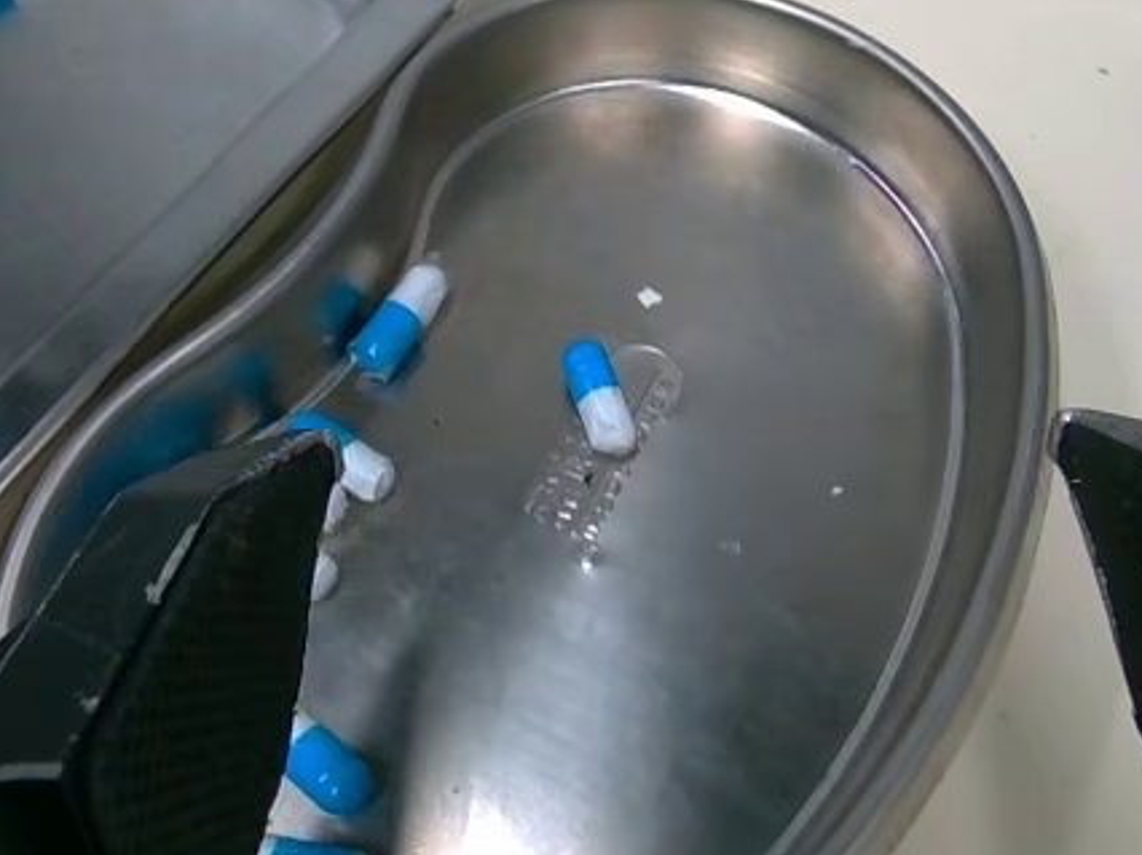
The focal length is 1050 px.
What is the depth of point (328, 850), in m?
0.126
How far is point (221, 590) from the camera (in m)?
0.074
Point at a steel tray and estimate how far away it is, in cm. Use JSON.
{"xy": [671, 679], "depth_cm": 14.4}
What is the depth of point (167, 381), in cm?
14.7
